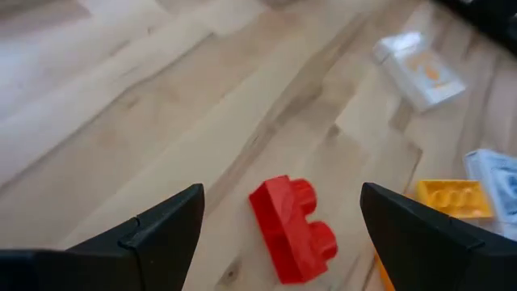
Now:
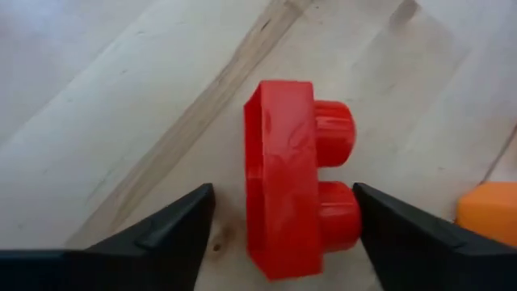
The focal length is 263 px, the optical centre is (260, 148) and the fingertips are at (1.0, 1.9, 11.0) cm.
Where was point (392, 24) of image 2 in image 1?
[326, 139]
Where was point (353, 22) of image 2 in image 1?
[305, 137]
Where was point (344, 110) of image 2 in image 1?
[306, 183]
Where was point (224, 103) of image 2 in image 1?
[231, 186]
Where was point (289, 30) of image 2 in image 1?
[269, 142]
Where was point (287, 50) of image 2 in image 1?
[268, 153]
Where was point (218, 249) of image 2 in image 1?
[231, 275]
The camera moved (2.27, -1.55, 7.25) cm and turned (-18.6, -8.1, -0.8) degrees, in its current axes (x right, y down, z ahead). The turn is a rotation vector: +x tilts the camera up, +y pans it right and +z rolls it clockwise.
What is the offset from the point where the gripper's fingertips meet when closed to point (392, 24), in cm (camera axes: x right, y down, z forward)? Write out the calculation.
Same point in image 1: (326, 139)
Lens distortion: small
With the camera's turn undone = (326, 139) rotated by (18.6, 8.1, 0.8) degrees = (375, 48)
Disparity in y = 48 - 24 = 24 px
Pixels from centre = 48 - 148 = -100 px
Depth = (focal length * move down - pixels from centre * move ahead) / disparity = (263 * (-1.55) - (-100) * 7.25) / 24 = (-407.65 - (-725)) / 24 = 317.35 / 24 = 13.2 cm
Right of the camera = (x - centre x) * depth / focal length = (392 - 260) * 13.2 / 263 = 6.6 cm
Down from the camera = (y - centre y) * depth / focal length = (24 - 148) * 13.2 / 263 = -6.2 cm
Offset = (right, down, depth) - fingertips = (6.6, -6.2, 13.2) - (1.0, 1.9, 11.0) = (5.6, -8.1, 2.2) cm
Between the fingers? no
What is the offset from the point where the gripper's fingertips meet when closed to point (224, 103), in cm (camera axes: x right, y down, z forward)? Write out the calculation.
Same point in image 1: (231, 186)
Lens distortion: small
With the camera's turn undone = (231, 186) rotated by (18.6, 8.1, 0.8) degrees = (269, 100)
Disparity in x = 269 - 224 = 45 px
Pixels from centre = 269 - 260 = 9 px
Depth = (focal length * move right - pixels from centre * move ahead) / disparity = (263 * 2.27 - 9 * 7.25) / 45 = (597.01 - 65.25) / 45 = 531.76 / 45 = 11.8 cm
Right of the camera = (x - centre x) * depth / focal length = (224 - 260) * 11.8 / 263 = -1.6 cm
Down from the camera = (y - centre y) * depth / focal length = (103 - 148) * 11.8 / 263 = -2.0 cm
Offset = (right, down, depth) - fingertips = (-1.6, -2.0, 11.8) - (1.0, 1.9, 11.0) = (-2.6, -3.9, 0.8) cm
Between the fingers? no
